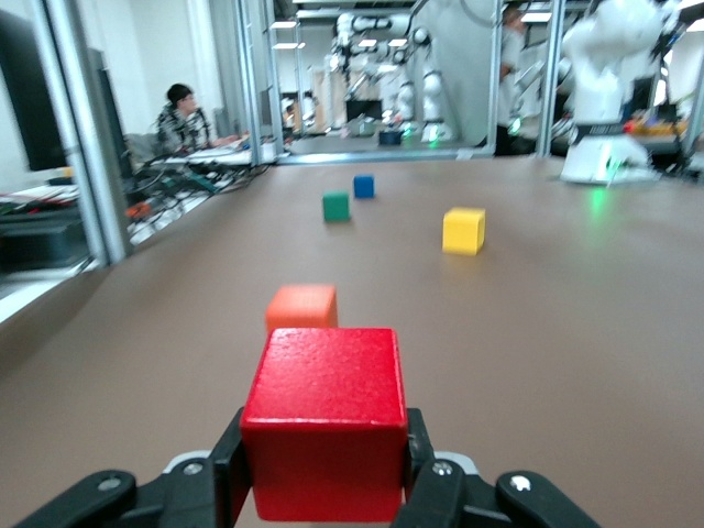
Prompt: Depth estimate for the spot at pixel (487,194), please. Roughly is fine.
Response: Roughly 1009 mm.

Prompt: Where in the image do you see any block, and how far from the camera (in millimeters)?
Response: (325,424), 128 mm

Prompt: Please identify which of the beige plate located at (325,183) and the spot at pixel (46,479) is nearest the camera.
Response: No beige plate in view, so I can't say.

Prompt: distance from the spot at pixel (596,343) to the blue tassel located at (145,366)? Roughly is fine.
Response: There isn't a blue tassel in this view.

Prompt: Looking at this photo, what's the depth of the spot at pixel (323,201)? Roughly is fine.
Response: Estimated at 795 mm.

